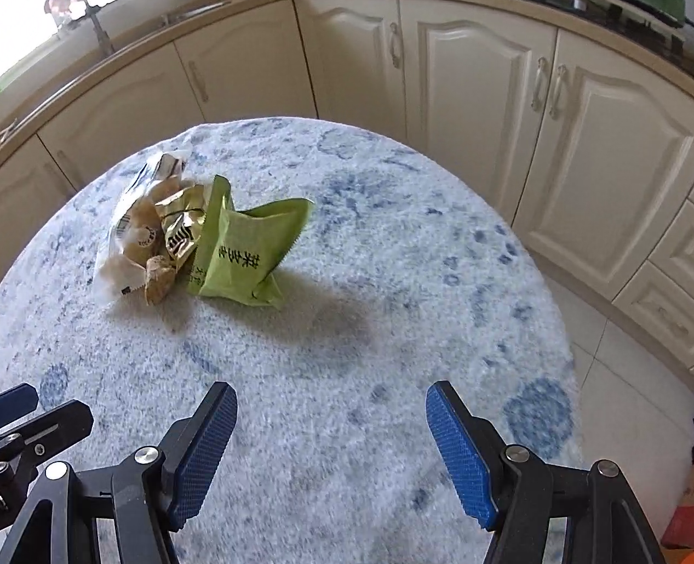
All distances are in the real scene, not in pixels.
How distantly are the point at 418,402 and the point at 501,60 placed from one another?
789 mm

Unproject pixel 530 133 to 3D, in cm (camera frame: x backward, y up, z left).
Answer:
(-68.3, 36.5, -45.1)

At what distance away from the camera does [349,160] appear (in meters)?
0.253

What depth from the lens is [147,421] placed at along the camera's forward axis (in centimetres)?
15.1

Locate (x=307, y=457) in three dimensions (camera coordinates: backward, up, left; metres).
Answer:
(-0.136, -0.079, 0.017)

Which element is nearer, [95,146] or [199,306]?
[199,306]

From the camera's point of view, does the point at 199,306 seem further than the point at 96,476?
Yes

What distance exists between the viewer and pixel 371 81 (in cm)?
91.0

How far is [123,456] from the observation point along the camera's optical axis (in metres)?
0.140

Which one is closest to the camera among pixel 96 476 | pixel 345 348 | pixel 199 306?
pixel 96 476

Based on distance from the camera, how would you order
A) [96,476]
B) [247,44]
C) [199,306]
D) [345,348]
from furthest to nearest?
1. [247,44]
2. [199,306]
3. [345,348]
4. [96,476]

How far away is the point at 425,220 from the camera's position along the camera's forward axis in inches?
8.22

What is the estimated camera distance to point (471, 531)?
0.108m

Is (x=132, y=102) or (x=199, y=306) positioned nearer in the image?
(x=199, y=306)

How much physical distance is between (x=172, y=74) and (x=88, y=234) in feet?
2.310

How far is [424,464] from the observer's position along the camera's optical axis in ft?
0.424

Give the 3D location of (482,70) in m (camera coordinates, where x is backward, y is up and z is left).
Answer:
(-0.649, 0.506, -0.329)

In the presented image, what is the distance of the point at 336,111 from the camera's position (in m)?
1.111

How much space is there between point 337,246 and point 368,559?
16.9 centimetres

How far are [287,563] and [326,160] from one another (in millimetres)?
264

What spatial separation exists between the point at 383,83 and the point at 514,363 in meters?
0.970

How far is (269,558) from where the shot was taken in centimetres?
10.9

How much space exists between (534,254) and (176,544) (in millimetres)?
1098
